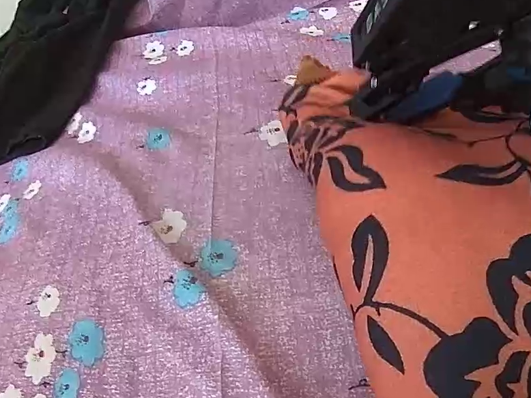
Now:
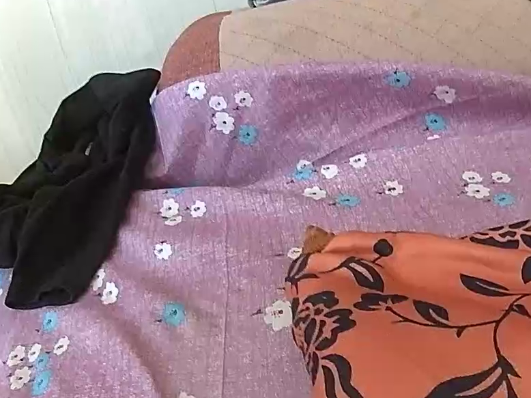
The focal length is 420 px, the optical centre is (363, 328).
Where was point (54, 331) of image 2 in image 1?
[25, 178]
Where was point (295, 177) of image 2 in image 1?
[291, 18]
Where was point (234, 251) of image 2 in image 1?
[225, 79]
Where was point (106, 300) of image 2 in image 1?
[83, 139]
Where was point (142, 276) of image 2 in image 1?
[122, 111]
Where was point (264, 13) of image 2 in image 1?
out of view
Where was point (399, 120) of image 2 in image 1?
out of view
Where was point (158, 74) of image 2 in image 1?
out of view
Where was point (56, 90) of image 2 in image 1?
out of view
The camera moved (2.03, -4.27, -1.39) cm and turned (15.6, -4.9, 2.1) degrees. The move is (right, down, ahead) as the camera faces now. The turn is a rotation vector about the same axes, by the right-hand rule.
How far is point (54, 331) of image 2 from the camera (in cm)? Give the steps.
Match in image 1: (25, 178)
Lens distortion: too large to triangulate
Estimated depth ≈ 30.3 cm
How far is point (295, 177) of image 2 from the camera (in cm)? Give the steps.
Match in image 1: (291, 18)
Lens distortion: too large to triangulate
Estimated depth ≈ 39.2 cm
